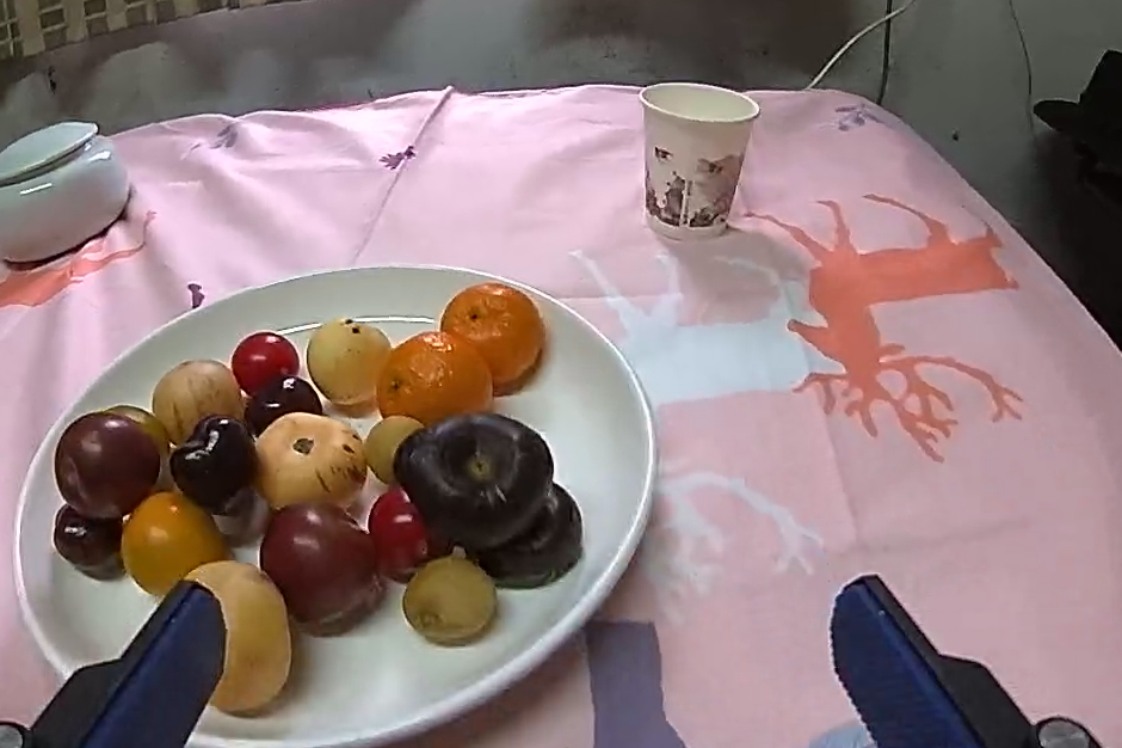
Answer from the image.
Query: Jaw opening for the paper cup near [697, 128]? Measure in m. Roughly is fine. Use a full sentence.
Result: The real width of the paper cup near [697, 128] is roughly 0.06 m.
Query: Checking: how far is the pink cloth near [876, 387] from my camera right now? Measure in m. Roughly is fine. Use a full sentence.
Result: The scene depth at the pink cloth near [876, 387] is 0.31 m.
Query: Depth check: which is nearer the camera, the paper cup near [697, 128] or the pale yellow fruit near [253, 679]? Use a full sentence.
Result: Of the paper cup near [697, 128] and the pale yellow fruit near [253, 679], nearest the camera position is the pale yellow fruit.
